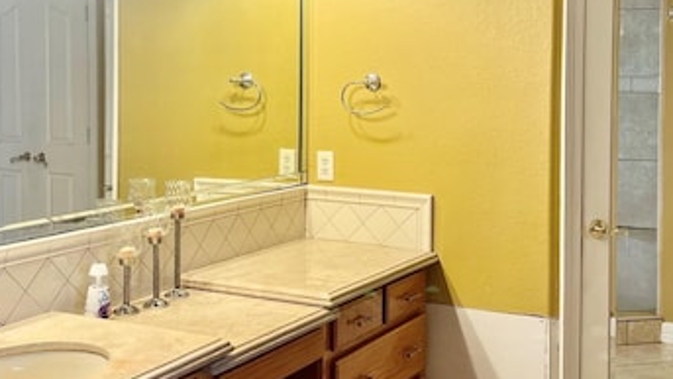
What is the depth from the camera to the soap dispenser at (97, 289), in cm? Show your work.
Opposite edges: (101, 262), (96, 318)
Real size across the view ≈ 15.3 cm
Size in pixels = sqrt((101 - 96)^2 + (318 - 262)^2) = 56 px
Focal length ≈ 900 px
Distance from the camera = focal length * real size / size in pixels = 900 * 15.3 / 56 = 245.9 cm
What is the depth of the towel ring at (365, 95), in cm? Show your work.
Opposite edges: (341, 106), (386, 86)
Real size across the view ≈ 19.1 cm
Size in pixels = sqrt((386 - 341)^2 + (106 - 86)^2) = 49 px
Distance from the camera = focal length * real size / size in pixels = 900 * 19.1 / 49 = 350.8 cm
